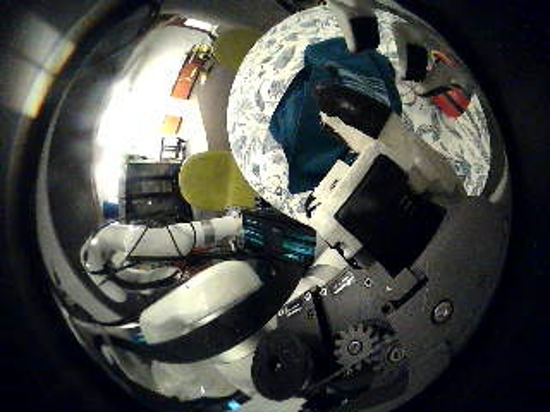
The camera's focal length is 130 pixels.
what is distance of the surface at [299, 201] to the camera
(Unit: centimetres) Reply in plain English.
From the viewpoint of this photo, the surface at [299, 201] is 30.5 centimetres away.
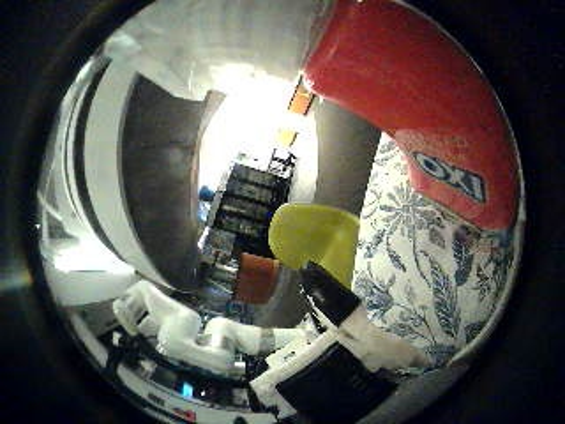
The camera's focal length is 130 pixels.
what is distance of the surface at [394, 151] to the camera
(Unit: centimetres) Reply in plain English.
From the viewpoint of this photo, the surface at [394, 151] is 19.9 centimetres away.
